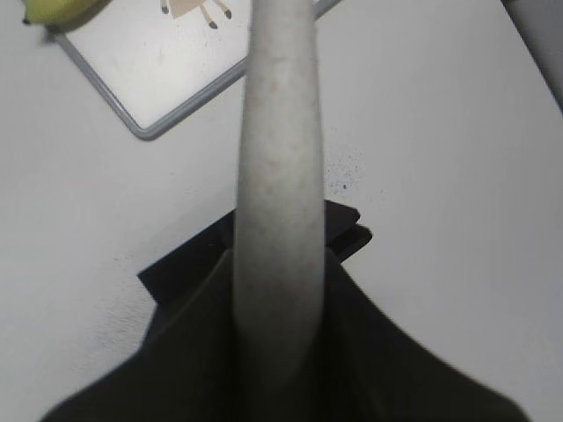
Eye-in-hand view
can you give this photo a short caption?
wrist camera view over a pale surface

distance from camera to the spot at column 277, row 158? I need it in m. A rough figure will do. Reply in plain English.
It's roughly 0.09 m from the lens.

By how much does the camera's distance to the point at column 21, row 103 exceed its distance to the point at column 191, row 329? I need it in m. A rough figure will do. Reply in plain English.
Around 0.25 m deeper.

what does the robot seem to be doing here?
reaching down toward a dark object

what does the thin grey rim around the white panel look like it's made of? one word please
metal

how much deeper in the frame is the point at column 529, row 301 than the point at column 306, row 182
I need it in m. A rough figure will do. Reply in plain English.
Around 0.31 m deeper.

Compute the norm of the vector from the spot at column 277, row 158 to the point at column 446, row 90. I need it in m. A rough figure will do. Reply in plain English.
0.33 m or so.

